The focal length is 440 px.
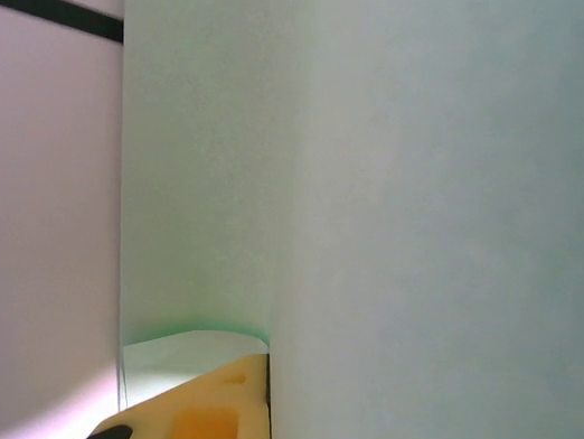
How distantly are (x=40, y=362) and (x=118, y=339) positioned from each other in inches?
0.64

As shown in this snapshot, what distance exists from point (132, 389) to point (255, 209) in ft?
0.160

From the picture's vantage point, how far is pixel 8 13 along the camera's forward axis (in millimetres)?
61

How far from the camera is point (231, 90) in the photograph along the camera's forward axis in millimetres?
91

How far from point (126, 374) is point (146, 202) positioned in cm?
4.0

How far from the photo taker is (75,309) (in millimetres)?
84

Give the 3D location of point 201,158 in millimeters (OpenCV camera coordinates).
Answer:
(-19, -13, 92)

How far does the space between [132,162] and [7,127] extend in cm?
2.3

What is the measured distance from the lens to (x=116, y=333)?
9.3 centimetres

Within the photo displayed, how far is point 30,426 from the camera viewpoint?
0.083 m

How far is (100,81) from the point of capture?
74 millimetres

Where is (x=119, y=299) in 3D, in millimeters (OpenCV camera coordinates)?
(-36, 17, 91)

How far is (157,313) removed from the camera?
0.096m

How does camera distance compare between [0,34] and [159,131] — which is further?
[159,131]

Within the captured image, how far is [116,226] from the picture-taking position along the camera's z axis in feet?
0.280

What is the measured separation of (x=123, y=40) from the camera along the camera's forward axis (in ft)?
0.246

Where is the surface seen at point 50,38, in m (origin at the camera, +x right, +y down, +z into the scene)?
(-0.038, -0.028, 0.066)

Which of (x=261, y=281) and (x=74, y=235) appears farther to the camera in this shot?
(x=261, y=281)
